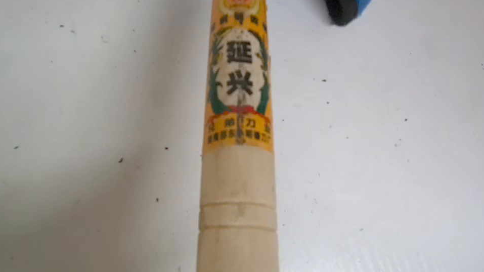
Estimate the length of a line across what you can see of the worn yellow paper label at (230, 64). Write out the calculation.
True size ≈ 1.8 cm
Edge pixels: (208, 65), (269, 64)
Apparent size = sqrt((269 - 208)^2 + (65 - 64)^2) = 61 px
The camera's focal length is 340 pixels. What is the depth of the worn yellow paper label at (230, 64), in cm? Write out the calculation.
Depth = focal length * true size / apparent size = 340 * 1.8 / 61 = 10.0 cm
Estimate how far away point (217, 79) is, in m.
0.097
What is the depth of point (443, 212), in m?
0.201
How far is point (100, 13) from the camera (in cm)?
14.7
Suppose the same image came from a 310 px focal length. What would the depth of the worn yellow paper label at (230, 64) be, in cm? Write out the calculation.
Depth = focal length * true size / apparent size = 310 * 1.8 / 61 = 9.1 cm
